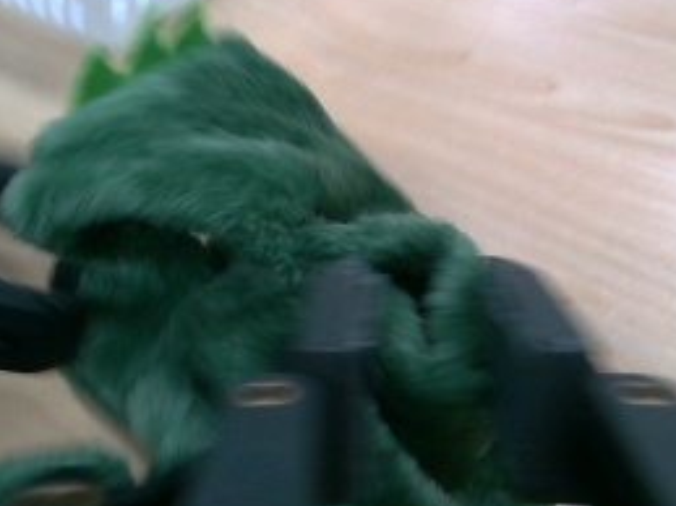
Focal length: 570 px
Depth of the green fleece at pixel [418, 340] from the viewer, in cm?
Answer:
Around 11.5 cm
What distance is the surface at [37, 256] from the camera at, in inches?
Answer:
Around 8.5 in
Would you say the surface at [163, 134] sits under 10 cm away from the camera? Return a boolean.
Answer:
False
